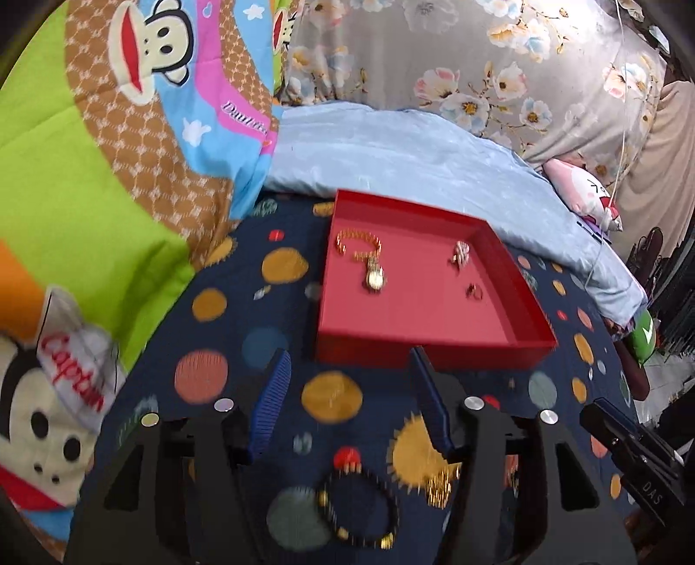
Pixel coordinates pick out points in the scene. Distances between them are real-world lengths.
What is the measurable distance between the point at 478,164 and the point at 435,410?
35.33 inches

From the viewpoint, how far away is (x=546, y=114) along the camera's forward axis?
762mm

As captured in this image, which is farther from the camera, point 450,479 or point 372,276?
point 372,276

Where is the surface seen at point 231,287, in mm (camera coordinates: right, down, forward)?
(-121, 6, 259)

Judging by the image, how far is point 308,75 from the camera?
87.0 centimetres

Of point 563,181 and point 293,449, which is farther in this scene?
point 563,181

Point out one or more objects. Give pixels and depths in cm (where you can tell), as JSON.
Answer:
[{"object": "gold watch", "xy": [375, 278], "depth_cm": 28.9}, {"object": "black bead bracelet", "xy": [360, 507]}, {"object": "gold bracelet", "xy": [358, 243]}, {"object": "pale blue blanket", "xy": [412, 152], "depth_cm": 62.4}, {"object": "ring", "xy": [475, 291]}, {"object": "gold chain", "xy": [438, 486]}]

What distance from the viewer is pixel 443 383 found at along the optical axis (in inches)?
3.47

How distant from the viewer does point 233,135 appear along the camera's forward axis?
37.8 cm

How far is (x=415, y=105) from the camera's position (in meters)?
0.939

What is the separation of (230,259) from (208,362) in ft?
0.442

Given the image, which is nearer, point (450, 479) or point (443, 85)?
point (450, 479)

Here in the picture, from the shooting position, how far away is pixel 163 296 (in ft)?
0.737

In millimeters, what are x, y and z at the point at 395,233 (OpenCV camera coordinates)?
(70, -71, 380)

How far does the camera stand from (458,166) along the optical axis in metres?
0.642

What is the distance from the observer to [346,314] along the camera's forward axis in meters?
0.262

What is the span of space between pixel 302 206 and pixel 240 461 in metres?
0.380

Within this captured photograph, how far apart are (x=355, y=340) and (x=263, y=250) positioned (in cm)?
18.2
